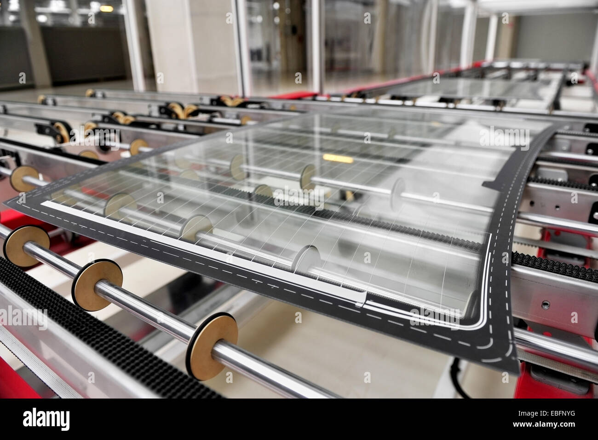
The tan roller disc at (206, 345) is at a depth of 67 cm.
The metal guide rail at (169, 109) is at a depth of 210 cm.
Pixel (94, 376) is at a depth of 67 cm.
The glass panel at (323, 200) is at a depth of 93 cm.
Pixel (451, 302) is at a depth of 69 cm.
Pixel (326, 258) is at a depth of 77 cm.
